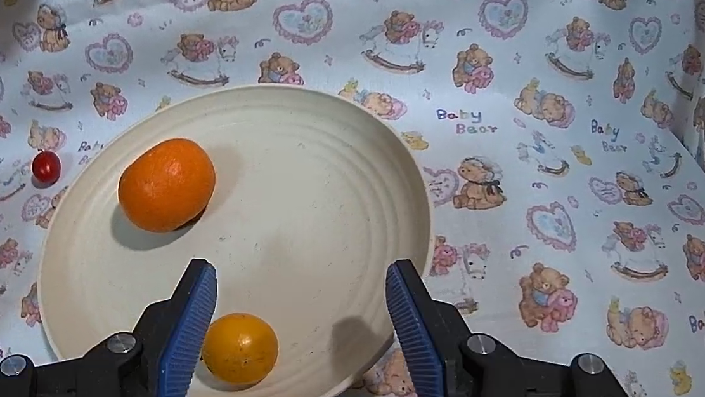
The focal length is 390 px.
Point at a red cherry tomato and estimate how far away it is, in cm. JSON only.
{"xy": [46, 166], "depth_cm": 23.7}
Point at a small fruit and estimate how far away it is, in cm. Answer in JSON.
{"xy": [239, 344], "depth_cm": 12.5}
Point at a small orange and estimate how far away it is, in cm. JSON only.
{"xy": [166, 187], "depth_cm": 16.7}
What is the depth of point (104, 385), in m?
0.059
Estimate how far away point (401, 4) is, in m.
0.214
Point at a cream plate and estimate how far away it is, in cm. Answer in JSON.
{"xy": [321, 198], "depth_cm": 19.5}
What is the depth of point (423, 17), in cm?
22.1
